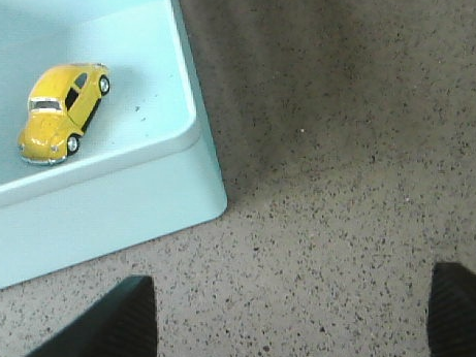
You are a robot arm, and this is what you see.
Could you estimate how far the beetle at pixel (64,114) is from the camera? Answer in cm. Relative to the camera, the beetle at pixel (64,114) sits at a depth of 41.5 centimeters.
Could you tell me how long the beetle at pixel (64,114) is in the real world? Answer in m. The maximum extent of the beetle at pixel (64,114) is roughly 0.094 meters.
